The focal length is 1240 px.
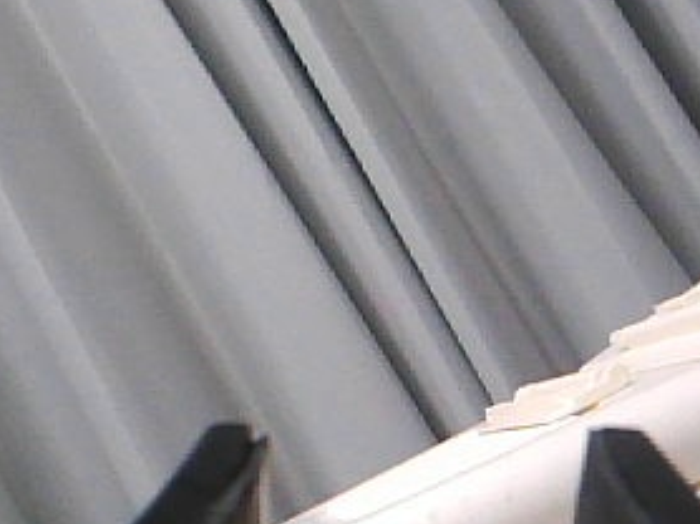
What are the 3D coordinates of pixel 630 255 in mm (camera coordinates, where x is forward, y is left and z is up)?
(878, -200, 4)

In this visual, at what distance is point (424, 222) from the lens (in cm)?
87.2

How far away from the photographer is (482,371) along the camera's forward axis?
0.851 m

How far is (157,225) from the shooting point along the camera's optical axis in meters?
0.869

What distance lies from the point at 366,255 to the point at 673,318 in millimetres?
415

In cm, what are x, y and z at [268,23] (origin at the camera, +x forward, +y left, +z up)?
(89.8, 6.0, 17.3)

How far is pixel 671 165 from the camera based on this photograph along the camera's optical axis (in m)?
0.911

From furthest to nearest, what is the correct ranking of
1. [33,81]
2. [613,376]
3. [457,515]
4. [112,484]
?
[33,81]
[112,484]
[613,376]
[457,515]

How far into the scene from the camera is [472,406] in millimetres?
839

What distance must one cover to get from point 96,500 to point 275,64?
0.314 meters

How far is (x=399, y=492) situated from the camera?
369mm

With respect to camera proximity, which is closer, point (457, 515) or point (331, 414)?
point (457, 515)

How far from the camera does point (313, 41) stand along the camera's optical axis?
88.6cm

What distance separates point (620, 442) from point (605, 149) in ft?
2.756

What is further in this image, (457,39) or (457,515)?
(457,39)

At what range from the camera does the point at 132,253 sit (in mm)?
871

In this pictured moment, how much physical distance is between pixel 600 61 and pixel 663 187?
0.106 meters

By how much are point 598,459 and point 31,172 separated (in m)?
0.790

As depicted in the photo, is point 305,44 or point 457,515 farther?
point 305,44

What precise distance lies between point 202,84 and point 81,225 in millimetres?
126

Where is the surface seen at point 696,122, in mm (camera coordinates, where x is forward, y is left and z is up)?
(946, -269, 108)

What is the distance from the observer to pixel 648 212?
92.2cm

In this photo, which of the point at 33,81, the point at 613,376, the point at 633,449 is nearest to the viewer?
the point at 633,449
